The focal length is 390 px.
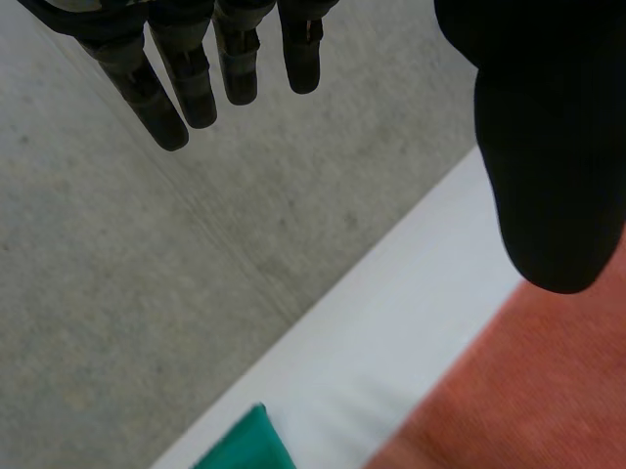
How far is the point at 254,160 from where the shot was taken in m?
0.683

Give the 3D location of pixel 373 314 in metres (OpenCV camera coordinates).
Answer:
(0.075, 0.097, 0.488)

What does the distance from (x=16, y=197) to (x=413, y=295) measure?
1.850ft

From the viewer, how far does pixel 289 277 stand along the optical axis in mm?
682

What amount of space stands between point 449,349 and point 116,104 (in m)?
0.600

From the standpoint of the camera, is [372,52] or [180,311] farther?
[372,52]

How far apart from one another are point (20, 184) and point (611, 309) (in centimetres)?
69.5

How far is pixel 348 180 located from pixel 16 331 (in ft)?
1.907

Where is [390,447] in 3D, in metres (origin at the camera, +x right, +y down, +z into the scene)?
(0.057, 0.156, 0.283)

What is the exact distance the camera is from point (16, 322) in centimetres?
52.4

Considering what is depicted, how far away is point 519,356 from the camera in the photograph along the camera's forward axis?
0.261 metres

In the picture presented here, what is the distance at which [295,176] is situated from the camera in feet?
2.329

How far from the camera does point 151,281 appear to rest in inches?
23.44

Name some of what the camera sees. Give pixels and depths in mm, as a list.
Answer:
- towel (528, 392): 236 mm

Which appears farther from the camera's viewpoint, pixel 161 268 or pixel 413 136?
pixel 413 136

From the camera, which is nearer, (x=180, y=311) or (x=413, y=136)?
(x=180, y=311)

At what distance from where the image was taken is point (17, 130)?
0.553 m

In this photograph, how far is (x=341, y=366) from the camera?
42.4 cm
